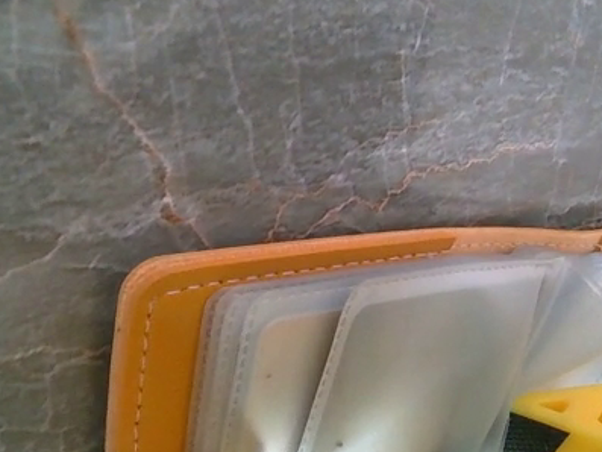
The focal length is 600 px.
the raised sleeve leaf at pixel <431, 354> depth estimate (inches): 4.0
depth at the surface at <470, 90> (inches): 3.8
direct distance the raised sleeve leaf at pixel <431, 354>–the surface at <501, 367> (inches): 1.0
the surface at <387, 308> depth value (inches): 3.6
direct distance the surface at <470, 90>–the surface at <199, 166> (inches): 1.8
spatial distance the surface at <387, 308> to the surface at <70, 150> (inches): 2.0
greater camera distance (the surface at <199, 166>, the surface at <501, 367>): surface at <501, 367>
